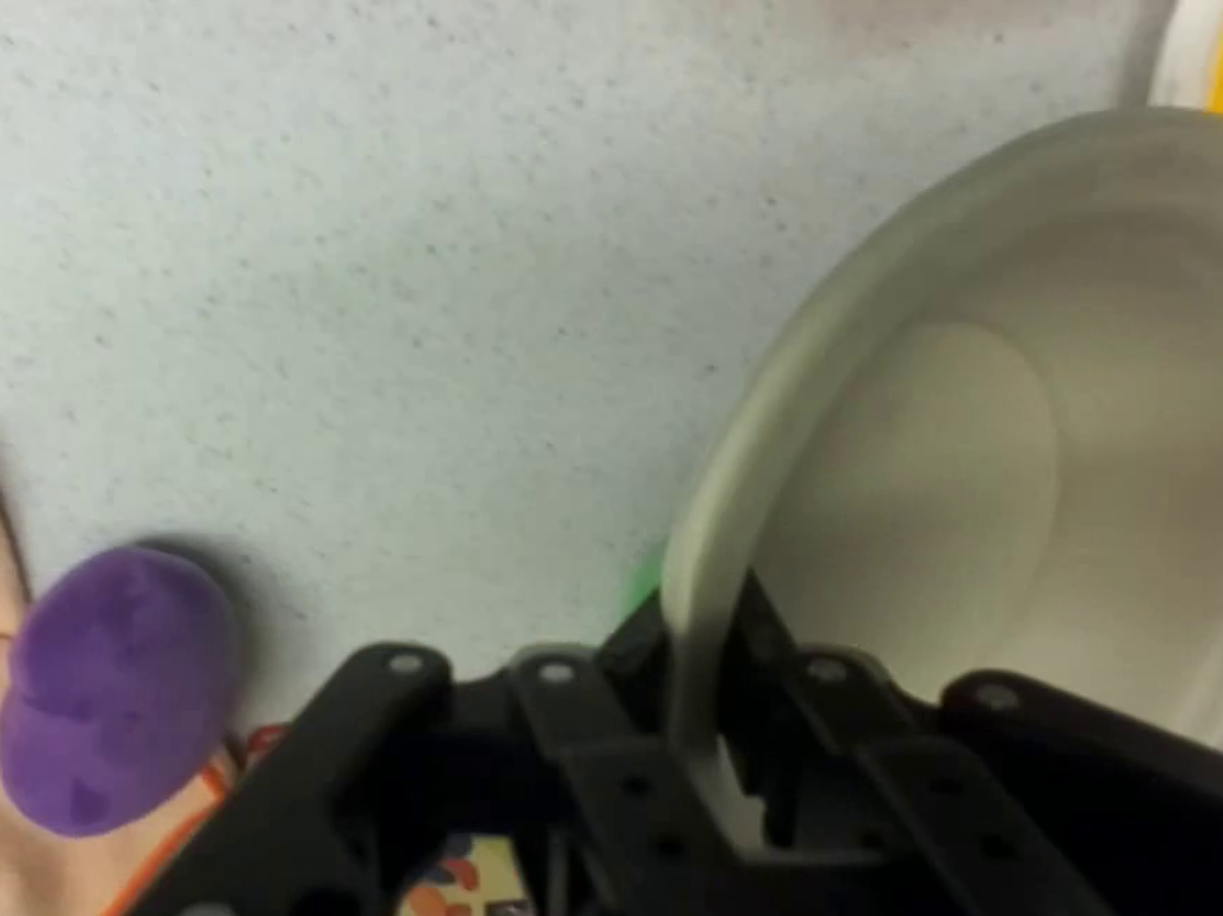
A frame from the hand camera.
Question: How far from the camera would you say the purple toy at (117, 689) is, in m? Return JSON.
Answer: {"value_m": 0.297}

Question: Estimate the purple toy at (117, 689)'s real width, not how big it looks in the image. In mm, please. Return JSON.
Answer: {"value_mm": 68}

